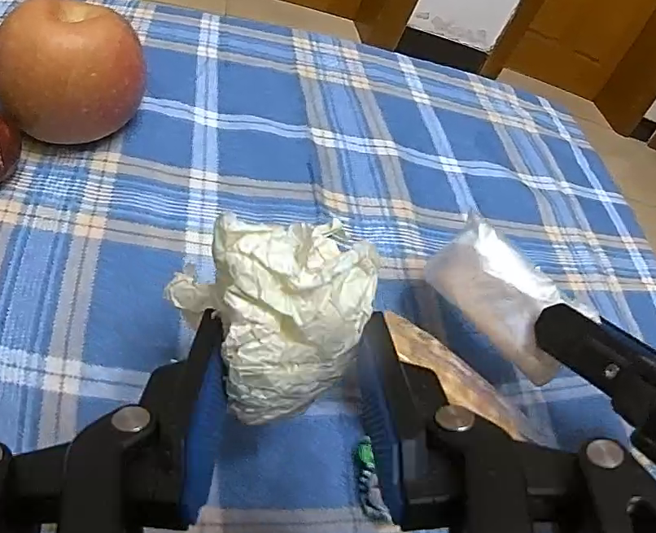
Is the point at (80, 125) at a shallower depth than the point at (458, 417)?
A: No
B: Yes
Answer: A
Please tell me the depth of the point at (332, 156) as seen from the camera.
A: 264 millimeters
B: 132 millimeters
Answer: A
How far from the camera would you say the point at (391, 481) is?
A: 149 millimeters
B: 76 millimeters
Answer: B
which is deeper the point at (475, 475) or the point at (474, 24)
A: the point at (474, 24)
B: the point at (475, 475)
Answer: A
Checking: how far is the point at (146, 108) from my camera right now?
A: 111 millimeters
B: 505 millimeters
C: 237 millimeters
D: 1077 millimeters
Answer: C
how far is the point at (474, 24) from the point at (332, 156) in real life
A: 996 millimeters
B: 1540 millimeters
C: 645 millimeters
Answer: B
What is the Euclidean distance between the point at (146, 108) and the point at (458, 417)?
A: 433 millimeters
B: 221 millimeters
C: 113 millimeters
D: 847 millimeters
Answer: B
